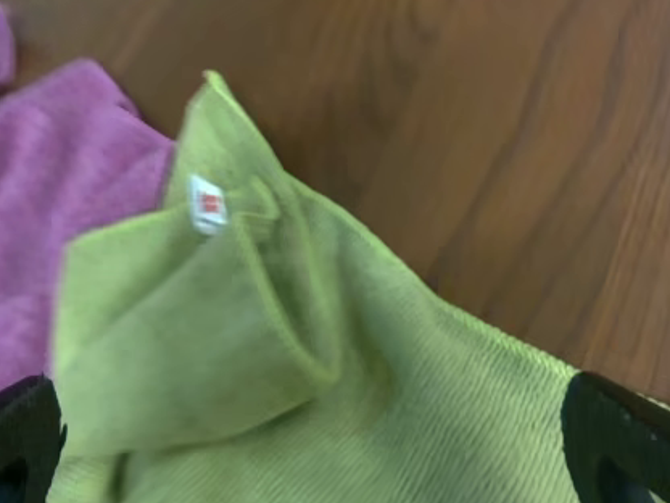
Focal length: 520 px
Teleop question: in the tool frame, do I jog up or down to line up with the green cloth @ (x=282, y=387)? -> down
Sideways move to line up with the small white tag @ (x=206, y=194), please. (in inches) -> left 1.6
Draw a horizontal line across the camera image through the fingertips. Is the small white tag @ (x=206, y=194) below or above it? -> above
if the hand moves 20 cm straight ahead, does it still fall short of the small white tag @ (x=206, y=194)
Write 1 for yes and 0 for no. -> 0
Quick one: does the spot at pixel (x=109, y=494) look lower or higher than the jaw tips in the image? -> lower
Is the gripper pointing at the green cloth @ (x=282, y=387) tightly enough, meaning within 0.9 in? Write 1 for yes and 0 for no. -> 0
